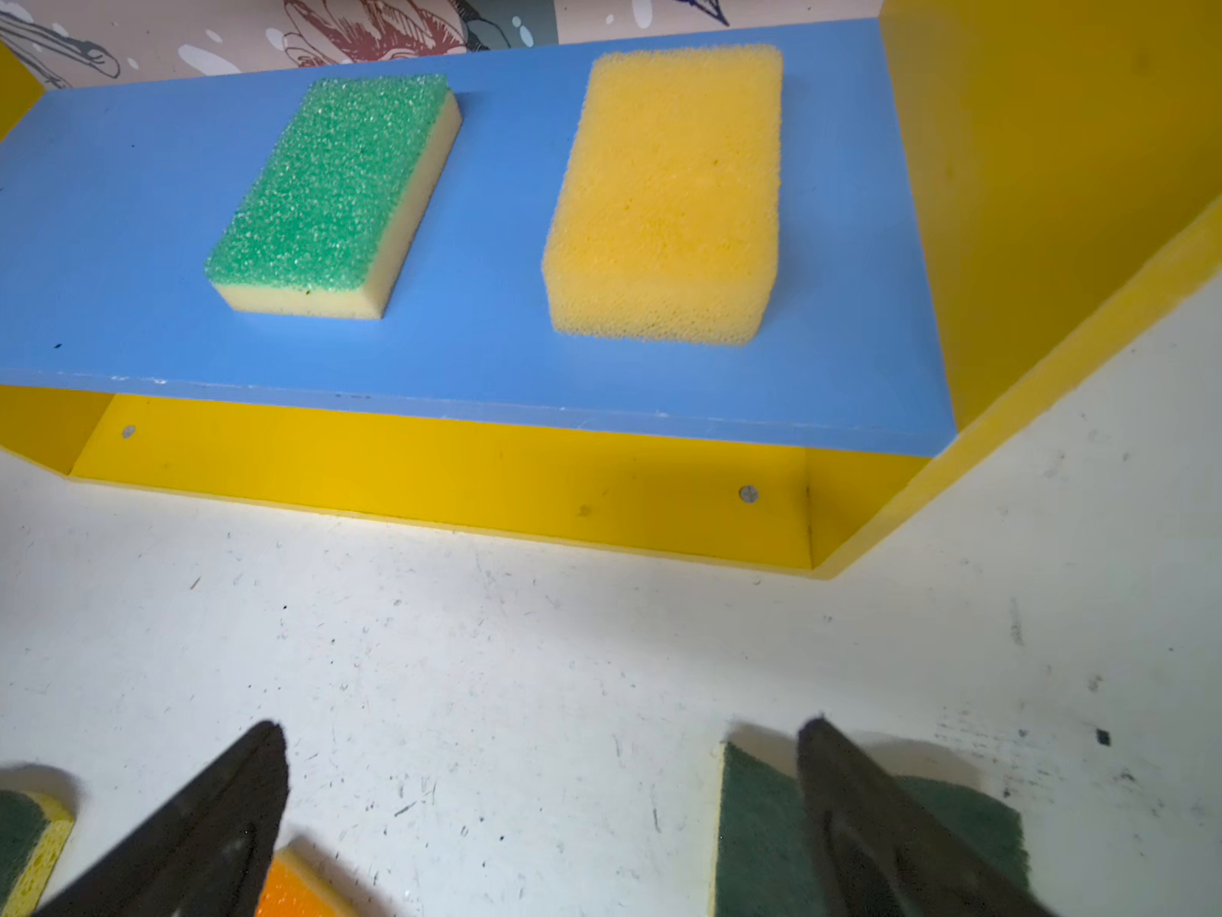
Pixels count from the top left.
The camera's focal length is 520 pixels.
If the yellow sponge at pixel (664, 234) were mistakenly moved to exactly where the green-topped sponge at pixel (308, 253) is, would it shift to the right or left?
left
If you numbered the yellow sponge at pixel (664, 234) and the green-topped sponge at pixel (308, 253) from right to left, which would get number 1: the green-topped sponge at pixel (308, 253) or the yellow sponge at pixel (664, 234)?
the yellow sponge
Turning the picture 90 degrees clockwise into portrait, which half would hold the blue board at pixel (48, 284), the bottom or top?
top
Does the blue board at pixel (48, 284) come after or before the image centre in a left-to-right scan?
before
